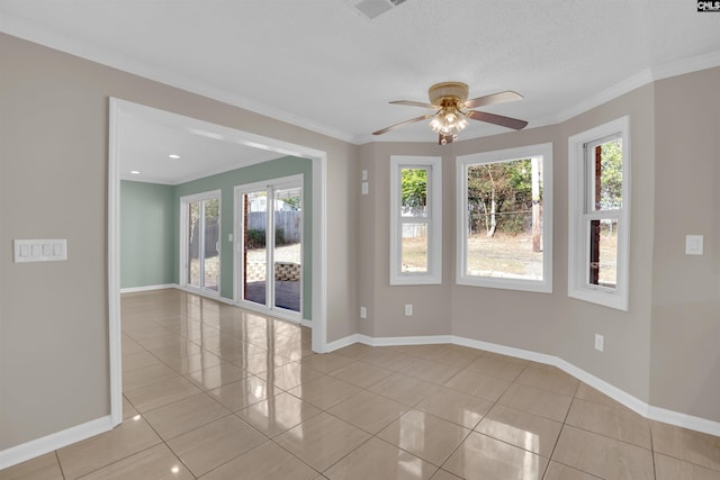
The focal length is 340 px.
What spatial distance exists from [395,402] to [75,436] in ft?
7.09

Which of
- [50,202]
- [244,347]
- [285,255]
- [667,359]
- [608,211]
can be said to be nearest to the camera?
[50,202]

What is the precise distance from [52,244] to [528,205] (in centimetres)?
407

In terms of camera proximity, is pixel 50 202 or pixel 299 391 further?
pixel 299 391

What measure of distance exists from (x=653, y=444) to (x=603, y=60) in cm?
256

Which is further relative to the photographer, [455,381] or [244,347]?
[244,347]

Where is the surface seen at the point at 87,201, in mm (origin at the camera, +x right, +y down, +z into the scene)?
(-1777, -249, 2203)

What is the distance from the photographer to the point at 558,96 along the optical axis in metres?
2.92

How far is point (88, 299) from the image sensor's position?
2.22 metres

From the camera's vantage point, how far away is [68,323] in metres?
2.13

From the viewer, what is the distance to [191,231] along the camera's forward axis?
7680mm

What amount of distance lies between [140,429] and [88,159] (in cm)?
185

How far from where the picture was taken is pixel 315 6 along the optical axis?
1.79 metres

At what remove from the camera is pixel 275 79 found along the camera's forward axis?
2631 mm

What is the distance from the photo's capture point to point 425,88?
2719 millimetres

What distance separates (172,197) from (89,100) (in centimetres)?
645

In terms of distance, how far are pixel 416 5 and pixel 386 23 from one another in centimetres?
21

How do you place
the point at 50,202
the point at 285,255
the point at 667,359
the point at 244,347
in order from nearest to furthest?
the point at 50,202, the point at 667,359, the point at 244,347, the point at 285,255

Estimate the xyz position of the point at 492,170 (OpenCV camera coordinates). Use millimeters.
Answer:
(1513, -799, 3873)

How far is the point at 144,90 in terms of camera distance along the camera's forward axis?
95.9 inches

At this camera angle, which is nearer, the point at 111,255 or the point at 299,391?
the point at 111,255

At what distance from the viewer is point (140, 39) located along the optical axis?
210 centimetres

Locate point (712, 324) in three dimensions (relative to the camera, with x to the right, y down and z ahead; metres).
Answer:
(2.38, 0.57, 2.28)
